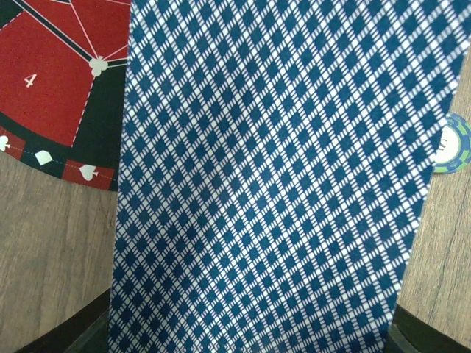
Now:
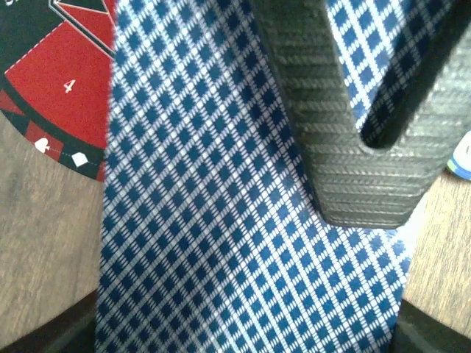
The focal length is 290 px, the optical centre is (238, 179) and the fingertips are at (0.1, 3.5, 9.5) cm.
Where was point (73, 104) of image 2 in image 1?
[35, 100]
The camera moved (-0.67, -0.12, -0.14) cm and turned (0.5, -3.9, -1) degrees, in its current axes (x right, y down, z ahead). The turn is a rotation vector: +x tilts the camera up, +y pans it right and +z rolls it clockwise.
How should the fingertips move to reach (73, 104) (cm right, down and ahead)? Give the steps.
Match in image 1: (35, 100)
Lens distortion: small
With the camera's turn undone = (35, 100) rotated by (-0.5, 3.9, 1) degrees = (65, 103)
Parallax in x = 65 - 73 = -8 px, too small to triangulate
Depth by eye ≈ 25.4 cm
Right of the camera ≈ -14.7 cm
Down from the camera ≈ -6.6 cm
Offset = (right, down, depth) - fingertips = (-14.7, -6.6, 25.4) - (0.1, 3.5, 9.5) = (-14.8, -10.1, 15.9) cm
Between the fingers? no
